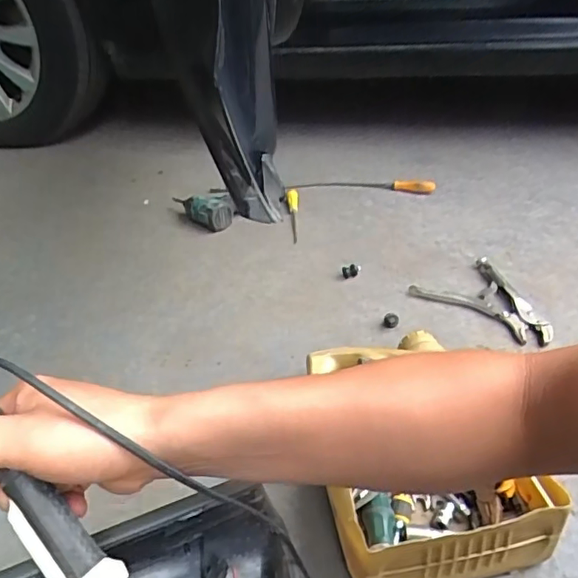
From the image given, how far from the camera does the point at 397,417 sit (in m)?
0.317

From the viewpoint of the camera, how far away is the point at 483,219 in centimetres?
112.8

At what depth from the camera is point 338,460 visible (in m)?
0.321

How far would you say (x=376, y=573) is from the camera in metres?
0.480

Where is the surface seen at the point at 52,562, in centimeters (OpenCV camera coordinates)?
(-11.9, 13.8, 27.0)

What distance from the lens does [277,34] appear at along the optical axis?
62.4 centimetres

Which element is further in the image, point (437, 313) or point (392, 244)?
point (392, 244)

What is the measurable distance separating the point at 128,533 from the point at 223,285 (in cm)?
65.6

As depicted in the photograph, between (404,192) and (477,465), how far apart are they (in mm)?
994

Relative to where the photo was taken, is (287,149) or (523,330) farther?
(287,149)

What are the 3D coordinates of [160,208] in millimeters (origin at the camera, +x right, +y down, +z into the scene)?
(-296, -184, 1234)

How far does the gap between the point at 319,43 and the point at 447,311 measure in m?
0.925

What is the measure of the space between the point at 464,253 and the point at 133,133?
1137 millimetres

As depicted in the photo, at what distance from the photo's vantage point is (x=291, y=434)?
1.016ft

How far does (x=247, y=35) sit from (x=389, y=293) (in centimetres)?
51.5

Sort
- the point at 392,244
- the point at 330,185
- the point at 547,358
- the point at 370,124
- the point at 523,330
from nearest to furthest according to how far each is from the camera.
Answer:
the point at 547,358, the point at 523,330, the point at 392,244, the point at 330,185, the point at 370,124

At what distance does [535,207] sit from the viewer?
115.7cm

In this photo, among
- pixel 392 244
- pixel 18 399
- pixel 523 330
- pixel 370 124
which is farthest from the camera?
pixel 370 124

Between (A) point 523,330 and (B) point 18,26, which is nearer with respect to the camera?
(A) point 523,330

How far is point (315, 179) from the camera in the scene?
4.365 ft

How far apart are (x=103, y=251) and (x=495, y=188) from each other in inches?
35.38

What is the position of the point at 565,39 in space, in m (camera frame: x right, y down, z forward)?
(0.716, -0.645, 1.390)

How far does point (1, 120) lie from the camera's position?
5.043ft
